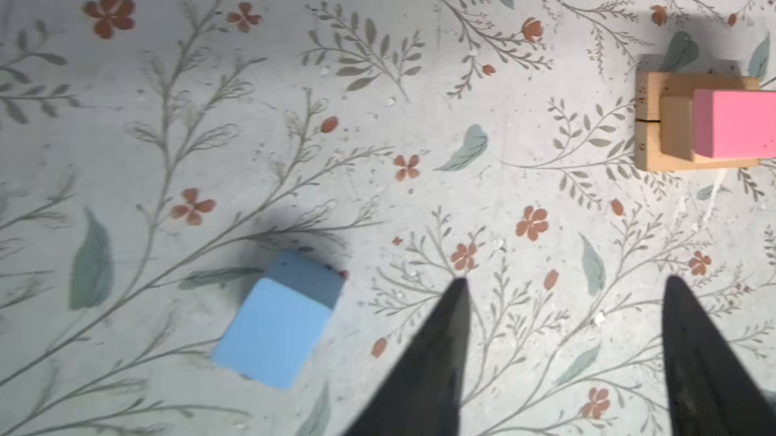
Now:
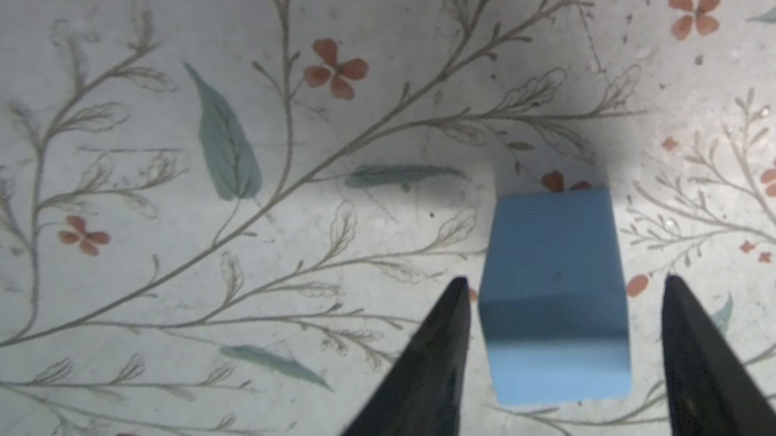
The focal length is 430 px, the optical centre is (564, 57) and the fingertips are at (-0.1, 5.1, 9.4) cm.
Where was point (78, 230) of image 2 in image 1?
out of view
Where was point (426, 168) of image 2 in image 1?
[240, 270]
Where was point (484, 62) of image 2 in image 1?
[289, 198]
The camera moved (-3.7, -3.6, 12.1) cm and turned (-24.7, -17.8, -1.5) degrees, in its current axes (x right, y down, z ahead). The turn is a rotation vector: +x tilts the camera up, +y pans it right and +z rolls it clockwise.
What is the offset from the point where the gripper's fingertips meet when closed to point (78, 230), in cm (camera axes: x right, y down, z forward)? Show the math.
Same point in image 1: out of view, so can't triangulate
Depth ≈ 11.4 cm
Right of the camera ≈ -13.0 cm
Down from the camera ≈ 4.3 cm
From the fingertips = (right, down, depth) - fingertips = (-13.0, 4.3, 11.4) - (-0.1, 5.1, 9.4) = (-12.9, -0.8, 2.0) cm
Is that point where the fingertips would close? no
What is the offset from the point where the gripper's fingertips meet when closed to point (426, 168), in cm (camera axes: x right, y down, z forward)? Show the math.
Same point in image 1: (240, 270)
Lens distortion: small, but non-square pixels can throw off triangulation
Depth ≈ 10.9 cm
Right of the camera ≈ -3.5 cm
Down from the camera ≈ 2.6 cm
From the fingertips = (right, down, depth) - fingertips = (-3.5, 2.6, 10.9) - (-0.1, 5.1, 9.4) = (-3.4, -2.5, 1.5) cm
Is that point where the fingertips would close? no
